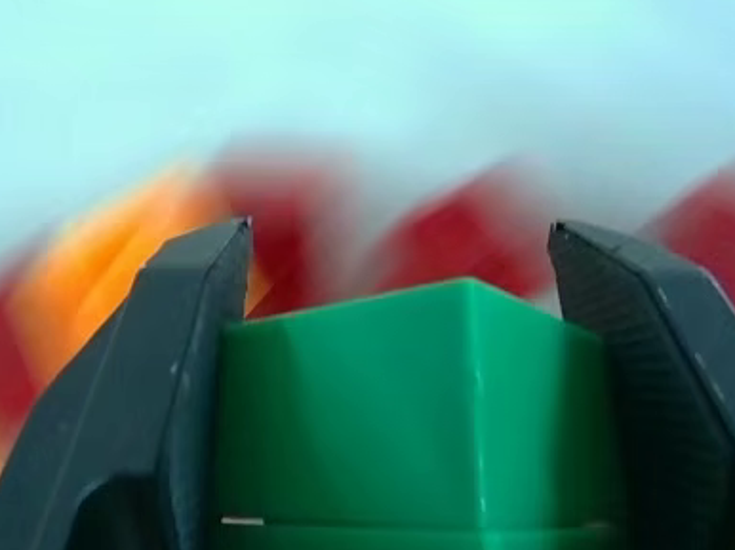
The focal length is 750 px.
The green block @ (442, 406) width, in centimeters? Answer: Around 2.0 centimeters
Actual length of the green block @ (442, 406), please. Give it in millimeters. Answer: Around 39 millimeters
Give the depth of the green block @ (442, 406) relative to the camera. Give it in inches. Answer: Around 2.5 inches
